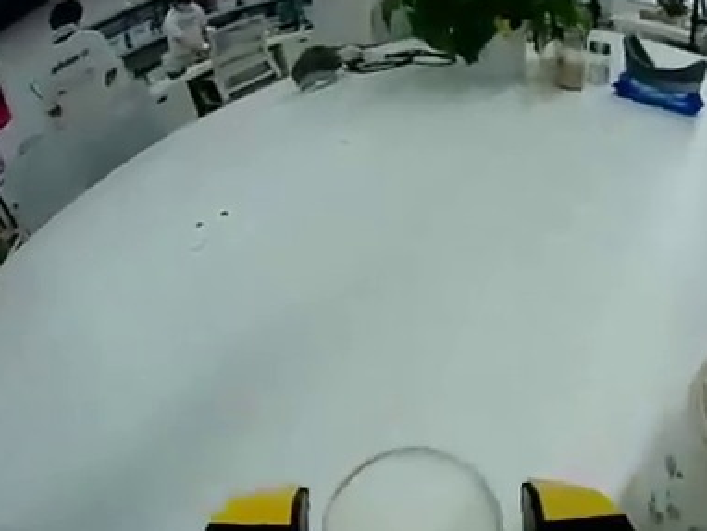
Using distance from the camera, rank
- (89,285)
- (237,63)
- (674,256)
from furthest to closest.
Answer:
(237,63), (89,285), (674,256)

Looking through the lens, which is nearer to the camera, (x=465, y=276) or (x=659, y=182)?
(x=465, y=276)

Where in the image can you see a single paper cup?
(411, 528)

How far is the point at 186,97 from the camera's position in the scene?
2.383 meters

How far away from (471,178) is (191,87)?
9.030 feet

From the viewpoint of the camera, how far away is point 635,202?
0.306 m

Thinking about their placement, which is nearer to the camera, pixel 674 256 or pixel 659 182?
pixel 674 256

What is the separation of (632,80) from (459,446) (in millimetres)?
713

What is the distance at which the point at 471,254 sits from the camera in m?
0.297

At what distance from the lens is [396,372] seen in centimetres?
23.1

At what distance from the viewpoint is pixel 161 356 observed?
291 millimetres

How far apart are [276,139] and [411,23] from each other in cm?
35.9

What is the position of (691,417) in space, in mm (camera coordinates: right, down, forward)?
(112, 49, 87)

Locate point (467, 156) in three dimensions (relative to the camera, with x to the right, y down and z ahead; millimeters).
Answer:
(128, -129, 428)

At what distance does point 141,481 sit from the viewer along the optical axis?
20.6cm

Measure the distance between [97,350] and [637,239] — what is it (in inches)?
20.03

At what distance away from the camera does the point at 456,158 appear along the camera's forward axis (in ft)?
1.402

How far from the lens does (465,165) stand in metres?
0.410

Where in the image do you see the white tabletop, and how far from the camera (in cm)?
(367, 230), 35.2 cm
